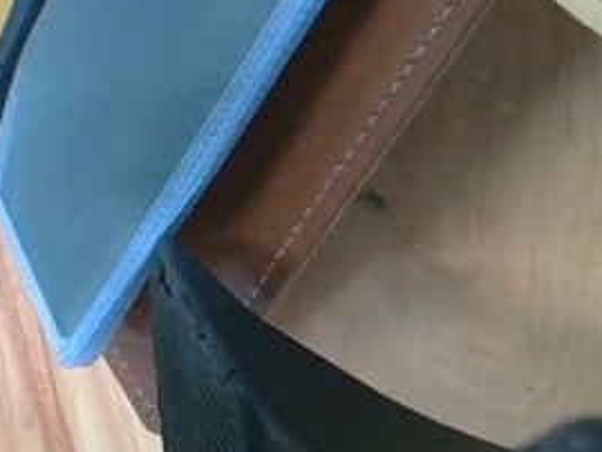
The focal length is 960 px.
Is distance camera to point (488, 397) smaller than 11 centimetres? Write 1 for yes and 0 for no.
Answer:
0
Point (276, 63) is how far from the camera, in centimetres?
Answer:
About 13.1 centimetres.
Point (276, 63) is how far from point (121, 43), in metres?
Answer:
About 0.034 metres.
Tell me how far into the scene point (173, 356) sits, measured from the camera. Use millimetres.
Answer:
About 116 millimetres.
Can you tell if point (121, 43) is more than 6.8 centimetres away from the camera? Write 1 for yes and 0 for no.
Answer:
1
